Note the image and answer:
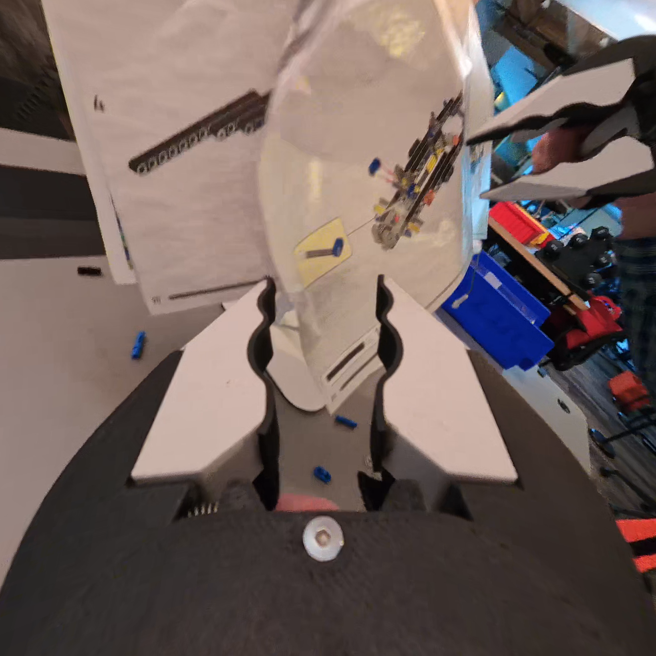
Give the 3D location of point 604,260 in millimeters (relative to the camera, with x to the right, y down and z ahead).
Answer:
(1371, -337, 1592)

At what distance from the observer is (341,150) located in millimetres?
149

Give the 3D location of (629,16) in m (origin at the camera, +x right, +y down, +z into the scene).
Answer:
(2.846, -2.937, 2.933)

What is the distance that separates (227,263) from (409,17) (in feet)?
0.508

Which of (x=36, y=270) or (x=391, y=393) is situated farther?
(x=36, y=270)

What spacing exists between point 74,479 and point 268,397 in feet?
0.129

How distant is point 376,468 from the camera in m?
0.288

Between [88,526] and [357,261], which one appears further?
[357,261]

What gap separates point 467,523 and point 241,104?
0.158m

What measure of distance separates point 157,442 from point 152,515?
0.015 meters

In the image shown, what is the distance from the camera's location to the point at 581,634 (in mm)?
42

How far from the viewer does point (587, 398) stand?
334.5cm

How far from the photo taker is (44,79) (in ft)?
5.044

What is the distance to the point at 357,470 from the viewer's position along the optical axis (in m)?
0.305

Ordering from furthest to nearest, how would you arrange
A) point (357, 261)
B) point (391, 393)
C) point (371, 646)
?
point (357, 261) → point (391, 393) → point (371, 646)

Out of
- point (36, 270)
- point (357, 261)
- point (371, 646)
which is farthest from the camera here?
point (36, 270)

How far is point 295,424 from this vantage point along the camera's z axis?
297mm

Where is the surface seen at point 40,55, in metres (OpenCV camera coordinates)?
(-1.549, -1.475, 1.662)

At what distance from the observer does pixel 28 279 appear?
0.242 meters

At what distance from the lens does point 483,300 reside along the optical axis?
623 mm

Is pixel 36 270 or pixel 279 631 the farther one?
pixel 36 270

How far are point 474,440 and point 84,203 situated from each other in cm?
40.1
